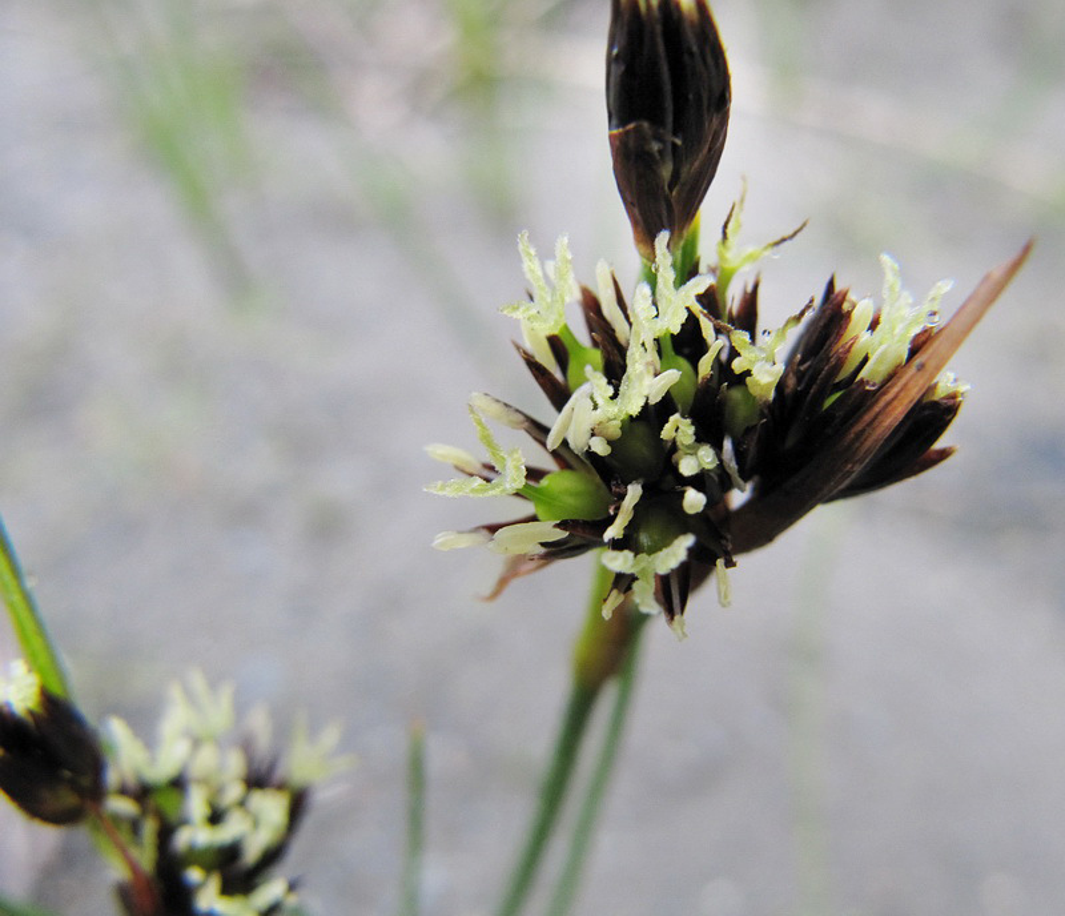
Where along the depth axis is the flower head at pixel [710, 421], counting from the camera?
1.3 in

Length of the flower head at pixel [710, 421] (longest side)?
0.6 in

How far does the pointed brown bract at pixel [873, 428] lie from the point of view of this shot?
1.2 in

